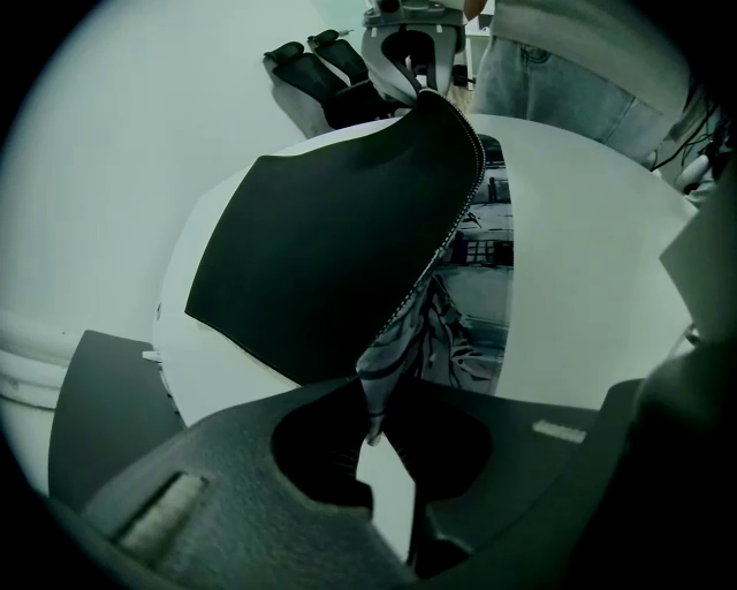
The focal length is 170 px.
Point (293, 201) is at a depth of 0.199 m.
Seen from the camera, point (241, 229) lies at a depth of 0.226 m.
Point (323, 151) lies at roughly 0.215 m from the camera.
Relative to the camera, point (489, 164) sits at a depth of 0.129 m.
